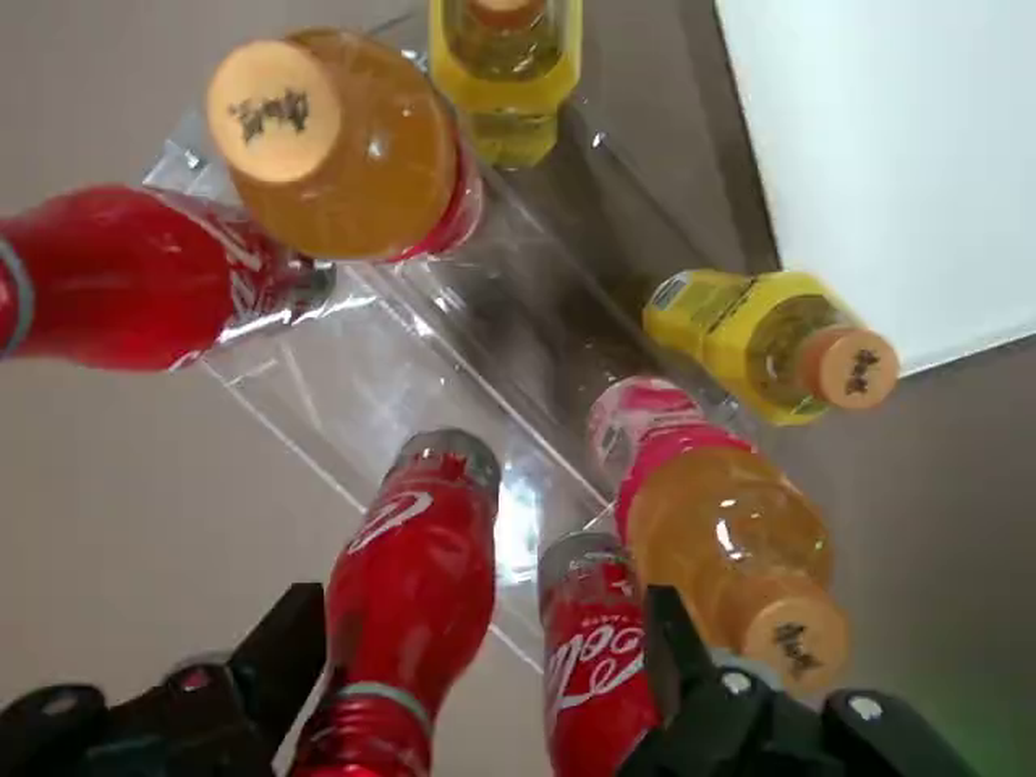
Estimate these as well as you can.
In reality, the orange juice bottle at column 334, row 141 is 6.3 cm wide.
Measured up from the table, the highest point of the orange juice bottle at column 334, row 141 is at 29.4 cm.
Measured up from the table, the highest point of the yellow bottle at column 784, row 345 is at 21.7 cm.
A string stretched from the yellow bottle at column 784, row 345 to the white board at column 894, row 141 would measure 25.8 cm.
